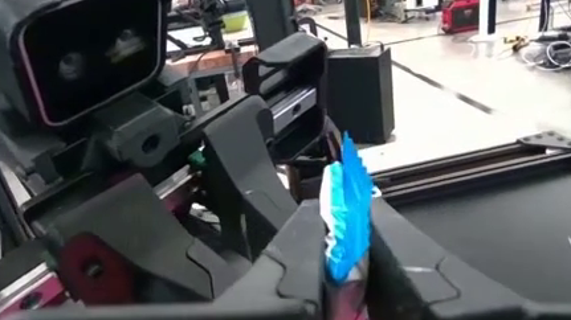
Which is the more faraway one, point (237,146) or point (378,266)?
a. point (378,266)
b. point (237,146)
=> b
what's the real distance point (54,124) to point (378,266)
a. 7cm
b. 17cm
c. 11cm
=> c
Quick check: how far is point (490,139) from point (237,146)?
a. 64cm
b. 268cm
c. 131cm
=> b
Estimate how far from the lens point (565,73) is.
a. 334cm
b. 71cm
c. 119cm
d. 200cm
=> a
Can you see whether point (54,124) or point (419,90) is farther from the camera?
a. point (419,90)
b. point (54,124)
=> a
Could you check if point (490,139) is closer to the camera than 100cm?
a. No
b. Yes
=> a
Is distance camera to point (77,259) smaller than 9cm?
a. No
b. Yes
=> a
